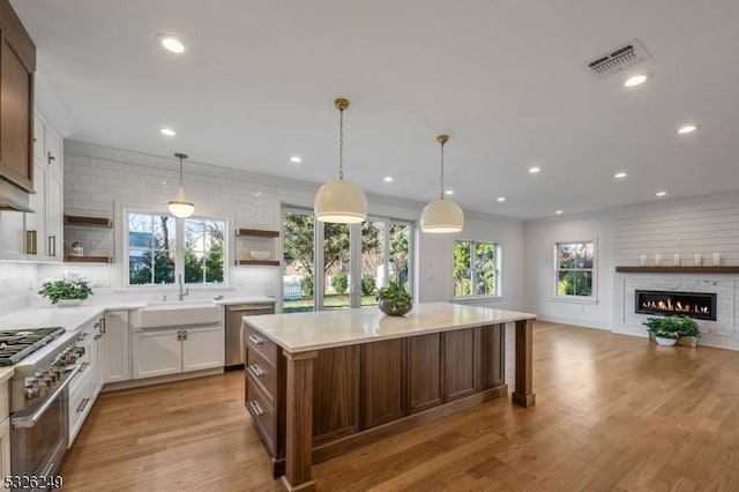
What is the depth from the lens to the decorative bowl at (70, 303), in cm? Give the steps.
Edge pixels: (56, 303), (83, 302)
True size across the view ~ 28.6 cm
Size in the image = sqrt((83 - 56)**2 + (303 - 302)**2) = 27 px
Focal length ~ 340 px
Distance from the camera = focal length * true size / size in the image = 340 * 28.6 / 27 = 360.1 cm
